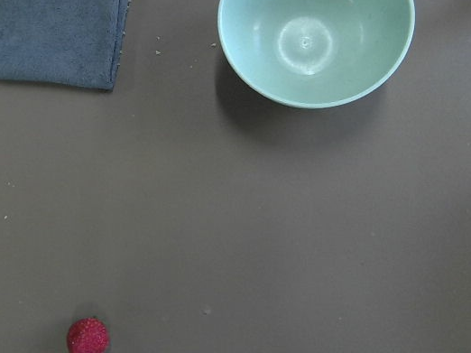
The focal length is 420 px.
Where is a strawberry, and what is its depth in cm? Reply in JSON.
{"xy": [87, 337], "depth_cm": 31.4}
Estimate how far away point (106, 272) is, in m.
0.34
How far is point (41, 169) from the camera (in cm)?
36.5
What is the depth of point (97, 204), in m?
0.35
